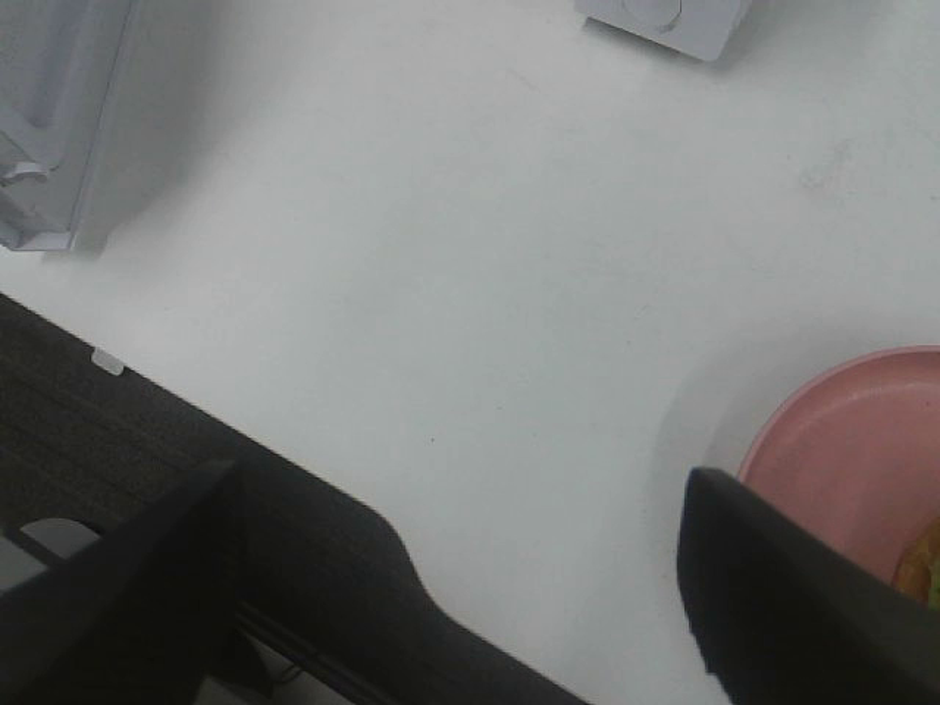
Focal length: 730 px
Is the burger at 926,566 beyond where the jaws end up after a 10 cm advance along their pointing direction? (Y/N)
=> Y.
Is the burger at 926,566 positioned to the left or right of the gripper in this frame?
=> Right.
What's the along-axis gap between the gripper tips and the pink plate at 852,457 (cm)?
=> Roughly 20.6 cm.
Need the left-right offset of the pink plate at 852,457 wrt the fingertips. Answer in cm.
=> Right by 18.8 cm.
